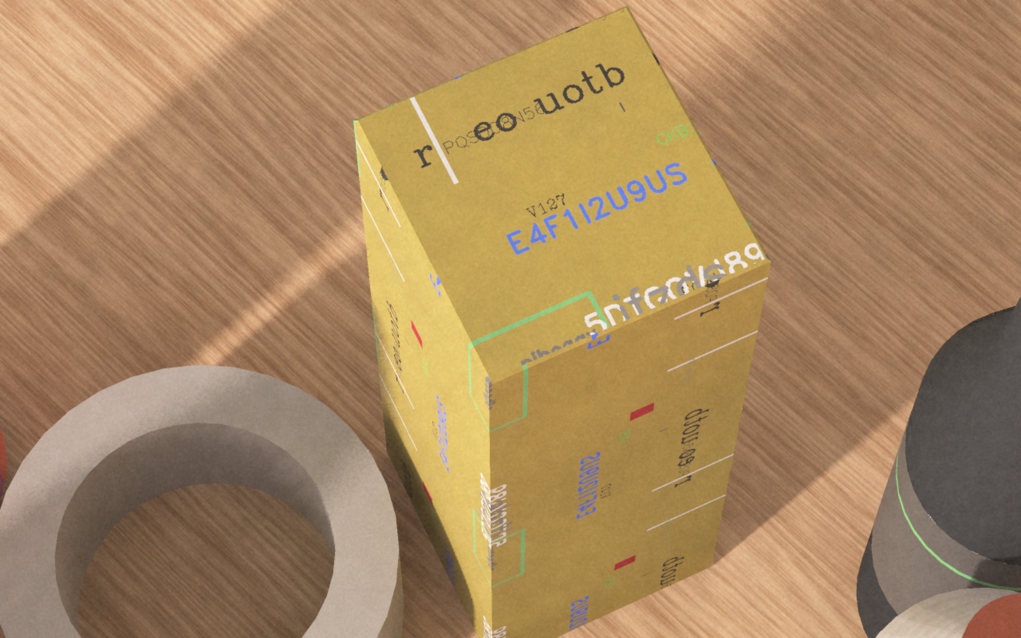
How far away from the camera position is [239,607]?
2.820 feet

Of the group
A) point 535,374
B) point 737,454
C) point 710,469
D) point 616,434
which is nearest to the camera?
point 535,374

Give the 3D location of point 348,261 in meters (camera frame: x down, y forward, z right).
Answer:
(-0.017, 0.903, -0.048)

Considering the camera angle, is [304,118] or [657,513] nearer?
[657,513]

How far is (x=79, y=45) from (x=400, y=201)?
285mm

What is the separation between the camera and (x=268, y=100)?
924 mm

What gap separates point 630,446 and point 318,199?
0.206 m

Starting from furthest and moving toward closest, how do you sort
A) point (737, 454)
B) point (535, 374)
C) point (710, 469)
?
1. point (737, 454)
2. point (710, 469)
3. point (535, 374)

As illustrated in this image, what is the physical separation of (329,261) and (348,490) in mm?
103

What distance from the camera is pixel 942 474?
0.727 meters

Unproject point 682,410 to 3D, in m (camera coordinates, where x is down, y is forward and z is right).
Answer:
(0.022, 0.732, 0.042)

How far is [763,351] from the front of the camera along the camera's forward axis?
89.1 cm

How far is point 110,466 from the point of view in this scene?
2.737 feet

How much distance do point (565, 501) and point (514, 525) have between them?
1.4cm

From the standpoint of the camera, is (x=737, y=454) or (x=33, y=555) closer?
(x=33, y=555)

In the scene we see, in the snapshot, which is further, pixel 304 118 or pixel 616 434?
pixel 304 118

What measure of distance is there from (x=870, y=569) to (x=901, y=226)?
12.6cm

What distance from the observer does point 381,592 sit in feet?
2.661

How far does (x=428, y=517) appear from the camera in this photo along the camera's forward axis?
849mm

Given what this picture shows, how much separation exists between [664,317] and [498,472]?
0.066m

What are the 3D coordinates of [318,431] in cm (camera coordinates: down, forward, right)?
(3.1, 82.9, -5.3)

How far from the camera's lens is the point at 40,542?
0.816 m

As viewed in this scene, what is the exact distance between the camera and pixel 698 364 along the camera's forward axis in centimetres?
70.8
